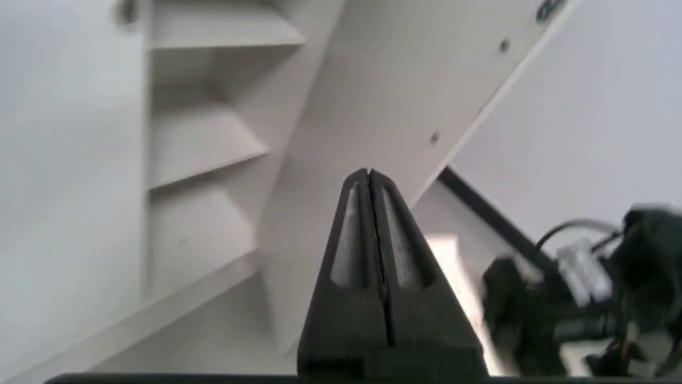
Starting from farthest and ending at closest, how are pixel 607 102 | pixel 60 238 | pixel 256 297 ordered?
pixel 607 102
pixel 256 297
pixel 60 238

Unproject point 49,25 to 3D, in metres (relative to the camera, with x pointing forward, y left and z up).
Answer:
(0.222, 0.185, 0.110)

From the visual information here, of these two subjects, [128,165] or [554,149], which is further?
[554,149]

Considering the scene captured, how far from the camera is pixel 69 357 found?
1.403 feet

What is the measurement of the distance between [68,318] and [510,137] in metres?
1.303

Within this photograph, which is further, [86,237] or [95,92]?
[86,237]

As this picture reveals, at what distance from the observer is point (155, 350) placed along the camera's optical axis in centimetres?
60.6

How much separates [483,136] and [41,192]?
1270mm

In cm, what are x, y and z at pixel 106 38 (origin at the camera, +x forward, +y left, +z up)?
(25.3, 17.0, 11.5)

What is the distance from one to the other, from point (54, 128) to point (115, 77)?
5.8cm

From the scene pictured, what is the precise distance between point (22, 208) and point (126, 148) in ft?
0.289

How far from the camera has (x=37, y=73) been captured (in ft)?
0.761

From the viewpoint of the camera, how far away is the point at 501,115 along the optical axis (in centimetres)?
123.5

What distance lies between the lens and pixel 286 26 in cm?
44.8

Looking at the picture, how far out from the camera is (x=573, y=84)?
1.117 metres

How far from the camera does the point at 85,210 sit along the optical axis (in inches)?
12.49

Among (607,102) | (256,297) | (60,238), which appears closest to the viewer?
(60,238)

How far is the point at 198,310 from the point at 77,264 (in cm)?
37.4

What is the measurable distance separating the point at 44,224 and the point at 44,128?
0.299 ft

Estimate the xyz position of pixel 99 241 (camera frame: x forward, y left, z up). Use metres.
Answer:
(0.352, 0.242, -0.046)

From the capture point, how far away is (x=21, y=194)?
266mm

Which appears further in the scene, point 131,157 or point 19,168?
point 131,157

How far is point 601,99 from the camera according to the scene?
109.7 cm
